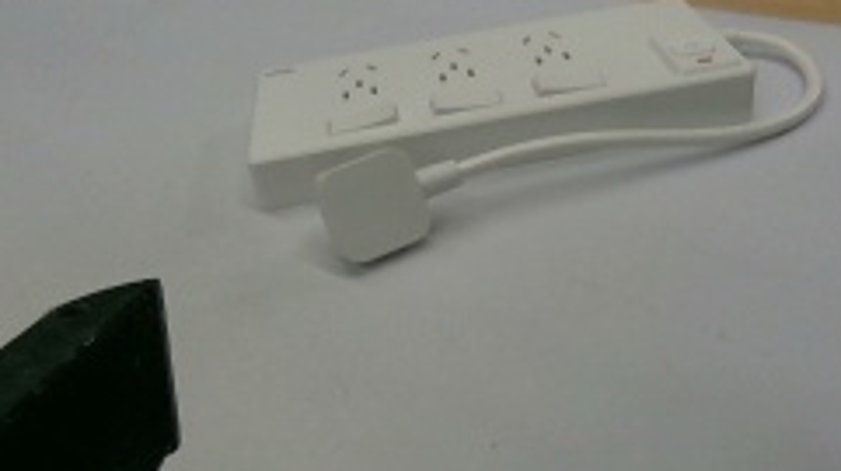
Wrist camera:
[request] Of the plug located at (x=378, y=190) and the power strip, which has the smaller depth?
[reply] The plug is closer to the camera.
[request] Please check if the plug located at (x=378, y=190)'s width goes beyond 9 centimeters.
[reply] No
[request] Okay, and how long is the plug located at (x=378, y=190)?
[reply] Somewhere around 5.3 centimeters.
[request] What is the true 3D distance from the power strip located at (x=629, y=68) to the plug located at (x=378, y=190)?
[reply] ~12.9 centimeters
